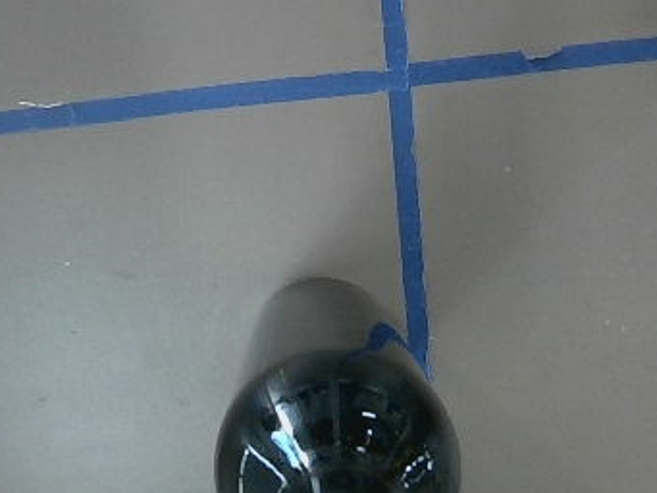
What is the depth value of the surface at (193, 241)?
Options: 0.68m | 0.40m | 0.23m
0.40m
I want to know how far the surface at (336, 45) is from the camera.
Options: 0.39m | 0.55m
0.39m
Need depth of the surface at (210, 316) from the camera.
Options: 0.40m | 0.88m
0.40m
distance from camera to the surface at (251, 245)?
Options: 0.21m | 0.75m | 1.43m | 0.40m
0.40m
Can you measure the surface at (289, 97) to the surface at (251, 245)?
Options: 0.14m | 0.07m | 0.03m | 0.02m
0.07m
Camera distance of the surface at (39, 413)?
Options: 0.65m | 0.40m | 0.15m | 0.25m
0.40m
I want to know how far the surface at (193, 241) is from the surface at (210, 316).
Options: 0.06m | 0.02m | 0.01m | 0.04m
0.04m
